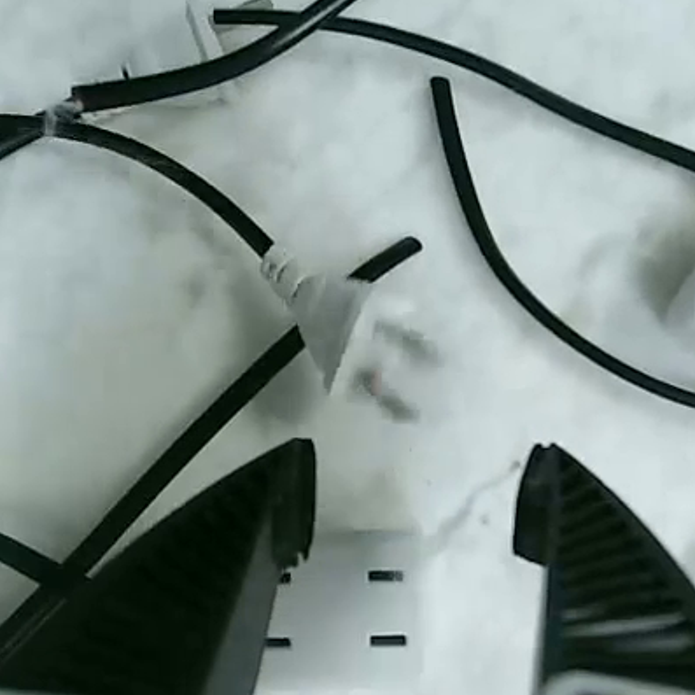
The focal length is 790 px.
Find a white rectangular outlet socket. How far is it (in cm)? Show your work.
Location: (343, 631)
Edge pixels: (341, 534), (341, 687)
Size in pixels = 687 − 534 = 153 px
True size ≈ 3.1 cm
Depth = focal length × true size ÷ size in pixels = 790 × 3.1 ÷ 153 = 16.0 cm
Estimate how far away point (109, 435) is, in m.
0.176
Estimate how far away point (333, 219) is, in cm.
18.4
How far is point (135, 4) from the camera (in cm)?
19.7
